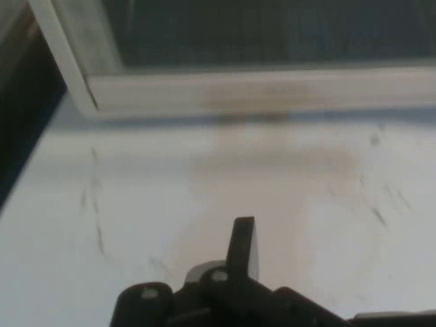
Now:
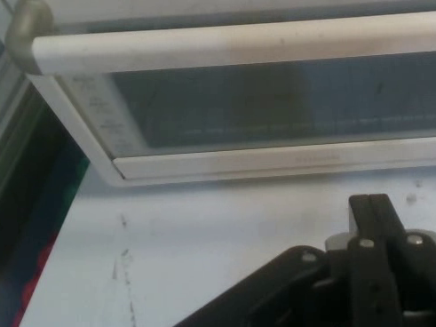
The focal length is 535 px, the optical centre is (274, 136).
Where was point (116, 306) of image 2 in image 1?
[83, 228]
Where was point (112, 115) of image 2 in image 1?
[89, 23]
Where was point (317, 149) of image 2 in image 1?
[286, 79]
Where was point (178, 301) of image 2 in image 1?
[145, 224]
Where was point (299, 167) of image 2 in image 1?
[269, 101]
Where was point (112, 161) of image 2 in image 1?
[86, 81]
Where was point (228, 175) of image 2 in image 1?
[200, 107]
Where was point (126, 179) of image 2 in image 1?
[98, 107]
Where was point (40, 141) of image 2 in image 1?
[10, 98]
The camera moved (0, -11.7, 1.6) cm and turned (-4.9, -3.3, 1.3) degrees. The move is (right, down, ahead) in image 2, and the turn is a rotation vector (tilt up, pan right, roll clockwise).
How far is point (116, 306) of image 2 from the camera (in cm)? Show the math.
In image 1: (83, 228)
Lens distortion: small
Corrected for the turn = (83, 228) rotated by (4.9, 3.3, -1.3) degrees = (121, 184)
Disparity in y = 184 - 306 = -122 px
Pixels from centre = 184 - 136 = 48 px
Depth = (focal length * move down - pixels from centre * move ahead) / disparity = (535 * (-11.7) - 48 * 1.6) / (-122) = (-6259.5 - 76.8) / (-122) = -6336.3 / (-122) = 51.9 cm
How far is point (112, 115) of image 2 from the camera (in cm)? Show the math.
In image 1: (89, 23)
Lens distortion: small
Corrected for the turn = (89, 23) rotated by (4.9, 3.3, -1.3) degrees = (116, -19)
Disparity in y = -19 - 115 = -134 px
Pixels from centre = -19 - 136 = -155 px
Depth = (focal length * move down - pixels from centre * move ahead) / disparity = (535 * (-11.7) - (-155) * 1.6) / (-134) = (-6259.5 - (-248)) / (-134) = -6011.5 / (-134) = 44.9 cm
